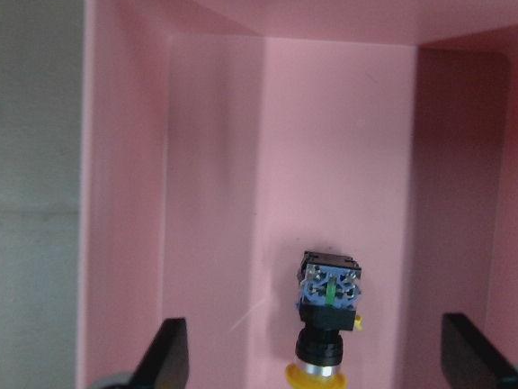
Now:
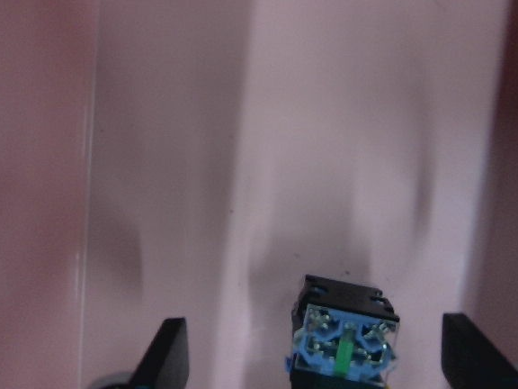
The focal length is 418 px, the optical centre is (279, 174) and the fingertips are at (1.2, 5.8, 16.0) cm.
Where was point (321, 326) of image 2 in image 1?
[316, 277]
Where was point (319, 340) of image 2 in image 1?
[315, 286]
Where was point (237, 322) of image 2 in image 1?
[263, 284]
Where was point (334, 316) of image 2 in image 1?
[323, 270]
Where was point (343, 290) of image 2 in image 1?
[328, 256]
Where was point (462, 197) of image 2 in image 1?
[396, 196]
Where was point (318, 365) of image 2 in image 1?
[315, 301]
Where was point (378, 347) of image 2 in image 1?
[350, 287]
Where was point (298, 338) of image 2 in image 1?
[302, 284]
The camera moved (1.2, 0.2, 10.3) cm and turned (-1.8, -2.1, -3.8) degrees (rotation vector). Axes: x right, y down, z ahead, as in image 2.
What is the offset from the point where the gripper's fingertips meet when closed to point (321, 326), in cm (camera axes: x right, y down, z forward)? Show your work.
Match in image 1: (316, 277)
Lens distortion: small
Without the rotation = (316, 277) rotated by (1.8, 2.1, 3.8) degrees = (325, 266)
Parallax in y = 266 − 326 = -60 px
Pixels from centre = 266 − 174 = 92 px
Depth = (focal length × move down − pixels from centre × move ahead) / parallax = (418 × 0.2 − 92 × 10.3) / (-60) = (83.6 − 947.6) / (-60) = -864 / (-60) = 14.4 cm
Right of the camera = (x − centre x) × depth / focal length = (321 − 279) × 14.4 / 418 = 1.4 cm
Down from the camera = (y − centre y) × depth / focal length = (326 − 174) × 14.4 / 418 = 5.2 cm
Offset = (right, down, depth) − fingertips = (1.4, 5.2, 14.4) − (1.2, 5.8, 16.0) = (0.2, -0.6, -1.6) cm
Between the fingers? yes
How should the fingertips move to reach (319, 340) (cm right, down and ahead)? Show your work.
Match in image 1: (315, 286)
Lens distortion: small
Without the rotation = (315, 286) rotated by (1.8, 2.1, 3.8) degrees = (323, 275)
Parallax in y = 275 − 340 = -65 px
Pixels from centre = 275 − 174 = 101 px
Depth = (focal length × move down − pixels from centre × move ahead) / parallax = (418 × 0.2 − 101 × 10.3) / (-65) = (83.6 − 1040.3) / (-65) = -956.7 / (-65) = 14.7 cm
Right of the camera = (x − centre x) × depth / focal length = (319 − 279) × 14.7 / 418 = 1.4 cm
Down from the camera = (y − centre y) × depth / focal length = (340 − 174) × 14.7 / 418 = 5.8 cm
Offset = (right, down, depth) − fingertips = (1.4, 5.8, 14.7) − (1.2, 5.8, 16.0) = (0.2, 0.0, -1.3) cm
Between the fingers? yes
